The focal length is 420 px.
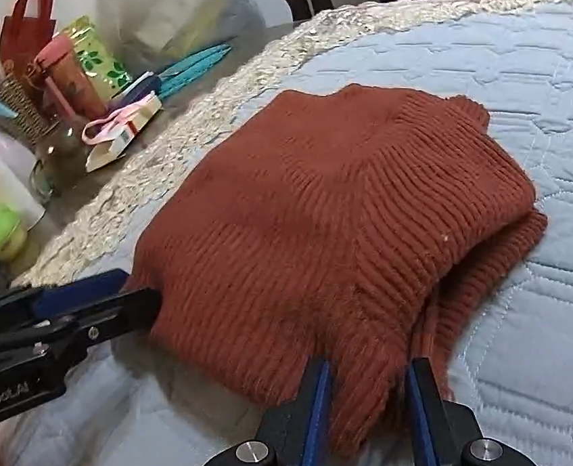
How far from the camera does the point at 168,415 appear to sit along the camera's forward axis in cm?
17.5

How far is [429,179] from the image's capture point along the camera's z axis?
15.8 centimetres

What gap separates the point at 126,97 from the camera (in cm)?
62.4

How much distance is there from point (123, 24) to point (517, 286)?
88.7cm

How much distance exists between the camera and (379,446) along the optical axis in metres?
0.127

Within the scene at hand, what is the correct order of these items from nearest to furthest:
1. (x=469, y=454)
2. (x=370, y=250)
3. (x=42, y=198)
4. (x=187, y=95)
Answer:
(x=469, y=454)
(x=370, y=250)
(x=42, y=198)
(x=187, y=95)

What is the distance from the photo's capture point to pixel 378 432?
0.430ft

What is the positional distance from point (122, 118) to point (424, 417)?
1.811 feet

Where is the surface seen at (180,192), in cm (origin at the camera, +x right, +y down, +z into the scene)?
(-6.0, -2.3, 22.9)

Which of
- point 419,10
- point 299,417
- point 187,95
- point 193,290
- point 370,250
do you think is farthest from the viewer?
point 187,95

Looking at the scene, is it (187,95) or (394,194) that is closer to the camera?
(394,194)

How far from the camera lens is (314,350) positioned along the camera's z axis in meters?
0.129

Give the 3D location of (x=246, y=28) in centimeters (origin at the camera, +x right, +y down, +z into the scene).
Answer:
(-9.6, -41.5, 78.0)

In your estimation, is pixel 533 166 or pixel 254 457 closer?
pixel 254 457

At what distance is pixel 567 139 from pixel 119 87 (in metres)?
0.784

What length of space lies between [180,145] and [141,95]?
0.892 ft

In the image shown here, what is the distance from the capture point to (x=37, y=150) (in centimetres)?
51.3

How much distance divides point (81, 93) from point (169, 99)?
9.12 inches

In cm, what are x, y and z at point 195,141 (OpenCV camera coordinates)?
(-8.9, -8.8, 39.2)

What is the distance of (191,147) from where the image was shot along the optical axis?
38.8 centimetres

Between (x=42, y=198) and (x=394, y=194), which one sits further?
(x=42, y=198)

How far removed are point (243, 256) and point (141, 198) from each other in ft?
0.728

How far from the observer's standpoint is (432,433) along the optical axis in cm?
7.8
